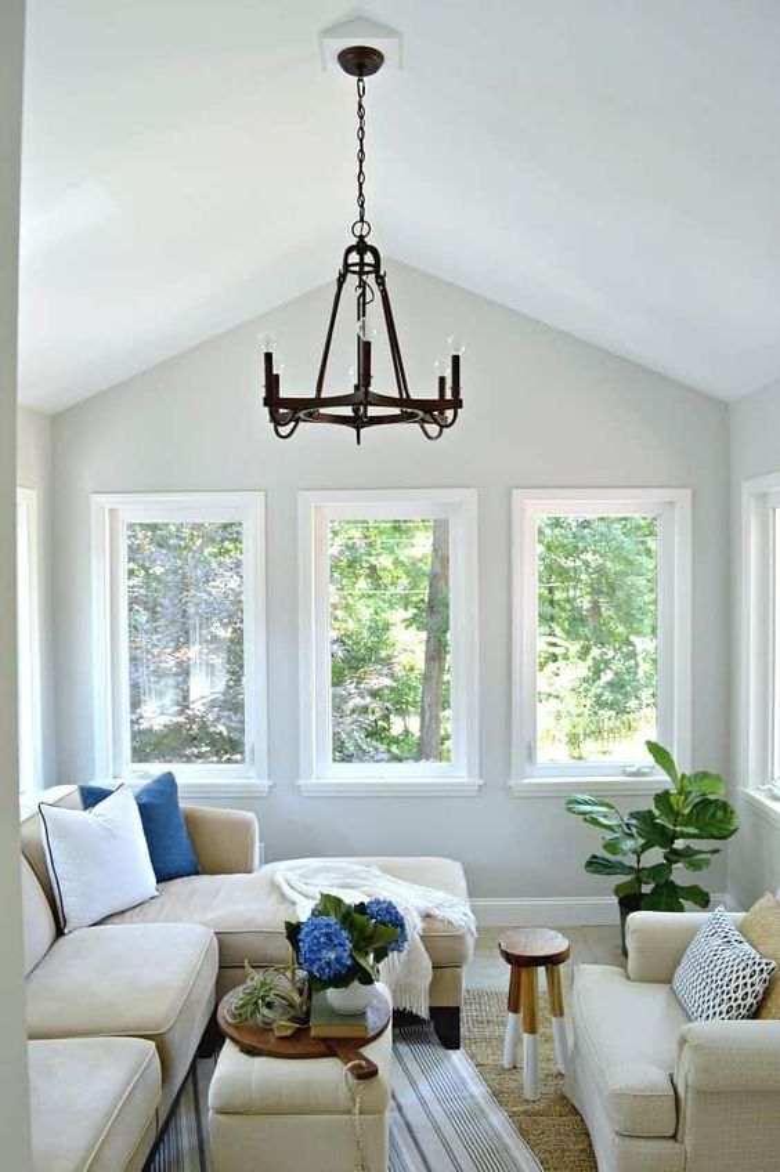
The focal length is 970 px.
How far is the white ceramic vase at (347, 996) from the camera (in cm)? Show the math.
Opposite edges: (326, 997), (371, 997)
Real size: about 12.6 cm
Apparent size = 371 - 326 = 45 px
Depth = focal length * real size / apparent size = 970 * 12.6 / 45 = 271.6 cm
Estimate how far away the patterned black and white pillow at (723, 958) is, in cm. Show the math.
Opposite edges: (721, 907), (721, 1021)
Real size: about 32.3 cm
Apparent size = 1021 - 907 = 114 px
Depth = focal length * real size / apparent size = 970 * 32.3 / 114 = 274.8 cm
